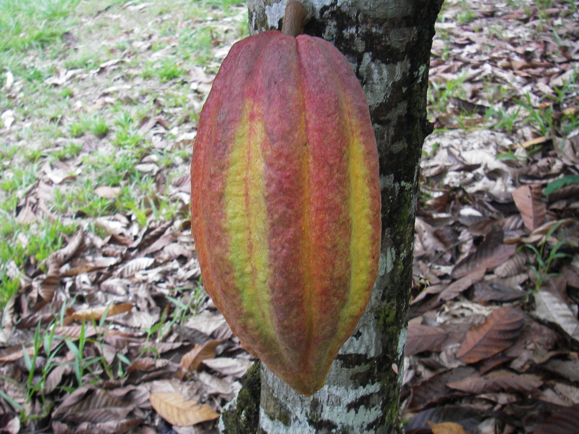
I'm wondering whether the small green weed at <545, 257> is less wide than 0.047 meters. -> No.
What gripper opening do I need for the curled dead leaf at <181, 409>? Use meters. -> 0.06
